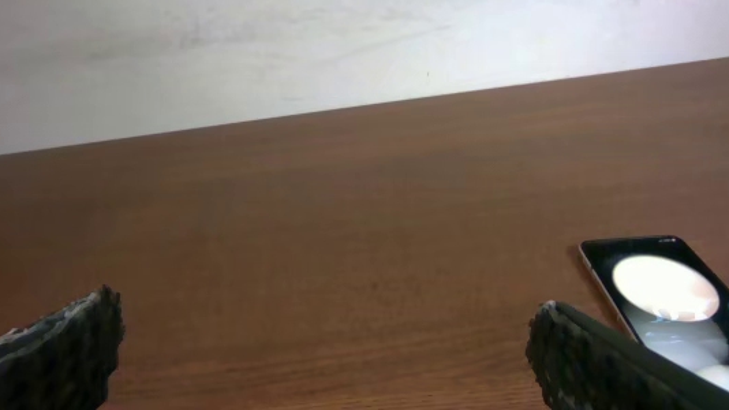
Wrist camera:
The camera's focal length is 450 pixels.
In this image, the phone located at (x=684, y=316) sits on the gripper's right.
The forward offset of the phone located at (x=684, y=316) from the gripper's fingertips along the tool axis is 131 millimetres.
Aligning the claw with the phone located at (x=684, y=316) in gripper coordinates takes 215 millimetres right and 130 millimetres down.
